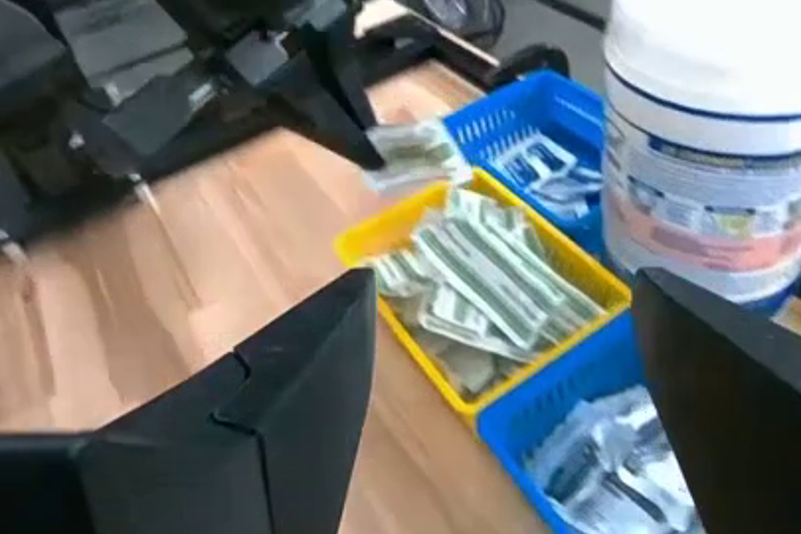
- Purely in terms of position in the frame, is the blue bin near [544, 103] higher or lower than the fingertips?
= higher
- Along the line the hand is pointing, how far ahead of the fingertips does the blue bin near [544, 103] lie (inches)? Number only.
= 16.7
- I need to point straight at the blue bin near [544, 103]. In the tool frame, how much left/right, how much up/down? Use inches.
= right: 2.5, down: 2.7
